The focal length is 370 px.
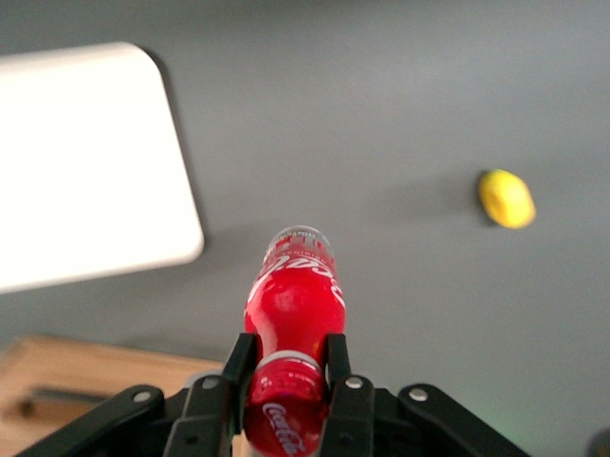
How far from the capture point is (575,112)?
0.493m

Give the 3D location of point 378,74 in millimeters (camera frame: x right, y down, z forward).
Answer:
(85, -189, 448)

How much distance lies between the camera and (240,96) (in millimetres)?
440

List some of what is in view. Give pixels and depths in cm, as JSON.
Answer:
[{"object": "lemon", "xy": [506, 198], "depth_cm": 47.3}]

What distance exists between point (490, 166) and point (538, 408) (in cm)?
50.6

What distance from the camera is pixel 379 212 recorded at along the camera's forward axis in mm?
513

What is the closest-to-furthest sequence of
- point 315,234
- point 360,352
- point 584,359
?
point 315,234 < point 360,352 < point 584,359

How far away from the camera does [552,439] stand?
72.9 centimetres

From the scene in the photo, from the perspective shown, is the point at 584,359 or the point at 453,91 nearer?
the point at 453,91

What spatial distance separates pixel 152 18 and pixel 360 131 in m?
0.271

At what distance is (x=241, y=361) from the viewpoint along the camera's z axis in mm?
131

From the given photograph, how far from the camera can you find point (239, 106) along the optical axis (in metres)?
0.444

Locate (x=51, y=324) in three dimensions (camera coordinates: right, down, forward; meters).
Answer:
(-0.368, 0.137, 0.520)

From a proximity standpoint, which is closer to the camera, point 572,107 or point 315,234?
point 315,234

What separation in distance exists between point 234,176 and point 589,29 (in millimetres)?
483

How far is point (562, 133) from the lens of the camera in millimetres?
501

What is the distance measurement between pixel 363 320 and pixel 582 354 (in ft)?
1.390

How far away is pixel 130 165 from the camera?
45.3cm
